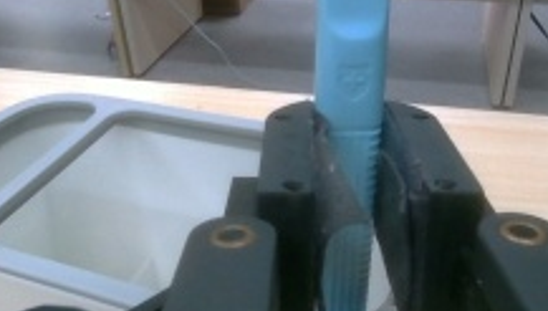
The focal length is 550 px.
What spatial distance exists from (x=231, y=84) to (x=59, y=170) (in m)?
1.564

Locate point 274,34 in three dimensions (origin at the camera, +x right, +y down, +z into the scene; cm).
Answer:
(0.2, -44.9, 200.5)

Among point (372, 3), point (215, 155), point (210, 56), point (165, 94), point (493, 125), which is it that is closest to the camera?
point (372, 3)

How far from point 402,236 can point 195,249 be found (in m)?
0.031

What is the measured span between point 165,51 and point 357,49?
1.898 meters

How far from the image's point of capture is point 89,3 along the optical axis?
2.318m

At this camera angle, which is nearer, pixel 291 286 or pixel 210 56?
pixel 291 286

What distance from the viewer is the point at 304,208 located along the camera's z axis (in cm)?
7.5

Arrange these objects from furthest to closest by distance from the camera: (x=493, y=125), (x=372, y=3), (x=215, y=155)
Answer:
(x=493, y=125) → (x=215, y=155) → (x=372, y=3)

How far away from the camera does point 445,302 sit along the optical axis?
0.256 feet

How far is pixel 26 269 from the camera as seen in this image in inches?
5.25

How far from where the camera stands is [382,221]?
93mm

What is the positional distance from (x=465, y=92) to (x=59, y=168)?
161.1 cm

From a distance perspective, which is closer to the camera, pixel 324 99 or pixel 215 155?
pixel 324 99

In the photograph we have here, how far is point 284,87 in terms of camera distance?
1.693 metres

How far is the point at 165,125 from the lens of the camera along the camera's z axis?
0.634 ft

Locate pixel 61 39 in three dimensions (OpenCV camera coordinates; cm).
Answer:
(-78.6, -43.4, 204.4)

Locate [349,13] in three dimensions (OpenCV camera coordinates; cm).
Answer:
(1.3, -2.4, 9.0)

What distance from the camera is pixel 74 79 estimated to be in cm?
45.5

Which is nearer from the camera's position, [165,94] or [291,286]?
[291,286]

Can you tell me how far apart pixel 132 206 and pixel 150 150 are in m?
0.028

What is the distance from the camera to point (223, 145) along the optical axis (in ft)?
0.623
